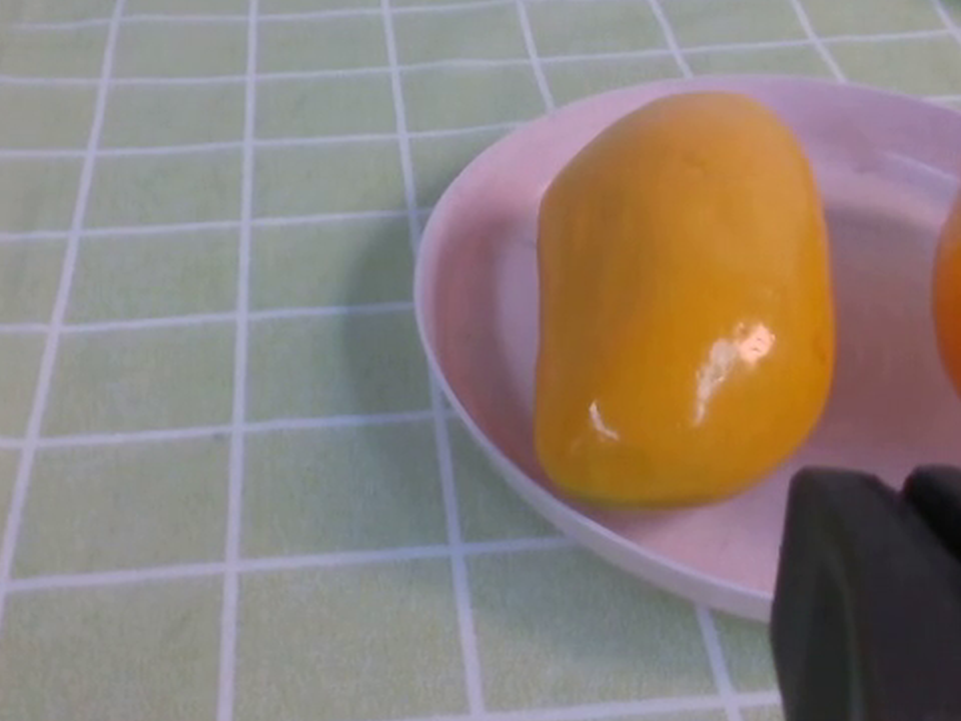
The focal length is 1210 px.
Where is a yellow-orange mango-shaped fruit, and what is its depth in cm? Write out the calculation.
Pixel: (685, 361)
Opposite edges: (541, 300), (831, 300)
Apparent span = 831 - 541 = 290 px
Actual span ~ 5.9 cm
Depth = focal length * actual span / apparent span = 1210 * 5.9 / 290 = 24.6 cm
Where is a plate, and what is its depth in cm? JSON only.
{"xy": [885, 151], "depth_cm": 35.0}
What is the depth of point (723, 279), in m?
0.234
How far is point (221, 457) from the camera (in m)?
0.282
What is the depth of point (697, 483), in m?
0.232
